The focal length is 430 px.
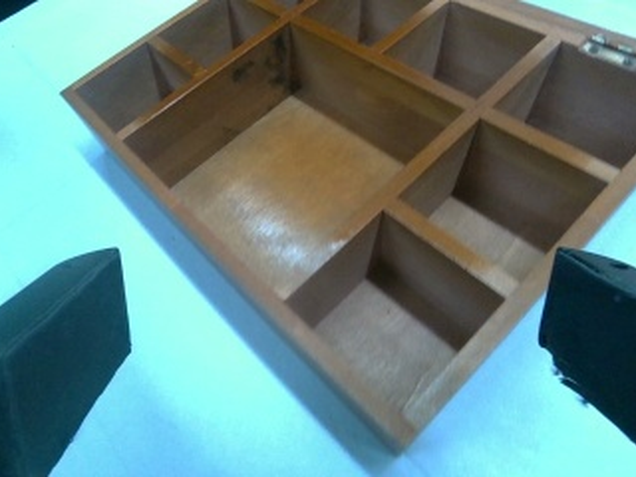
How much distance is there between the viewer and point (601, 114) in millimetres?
218

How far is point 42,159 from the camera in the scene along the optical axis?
28.8 cm

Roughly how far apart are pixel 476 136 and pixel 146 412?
197mm

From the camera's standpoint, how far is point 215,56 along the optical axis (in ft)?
0.975

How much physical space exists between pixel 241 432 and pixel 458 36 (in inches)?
9.29

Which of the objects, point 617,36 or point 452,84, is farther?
point 452,84

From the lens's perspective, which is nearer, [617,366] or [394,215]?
[617,366]

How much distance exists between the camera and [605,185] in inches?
6.62

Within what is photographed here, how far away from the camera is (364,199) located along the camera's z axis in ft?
0.773

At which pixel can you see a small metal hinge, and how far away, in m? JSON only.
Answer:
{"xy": [613, 50], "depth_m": 0.204}

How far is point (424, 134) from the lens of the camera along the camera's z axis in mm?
224

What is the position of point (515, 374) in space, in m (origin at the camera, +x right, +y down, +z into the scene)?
(0.082, 0.057, 0.184)

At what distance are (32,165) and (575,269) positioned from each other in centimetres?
32.3

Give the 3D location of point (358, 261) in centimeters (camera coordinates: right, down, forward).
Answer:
(1.7, 1.0, 18.9)

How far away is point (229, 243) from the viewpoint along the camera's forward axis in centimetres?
23.1

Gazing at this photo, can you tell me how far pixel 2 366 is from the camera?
0.174 feet

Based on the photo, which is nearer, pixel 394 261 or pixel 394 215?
pixel 394 215

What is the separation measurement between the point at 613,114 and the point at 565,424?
145mm
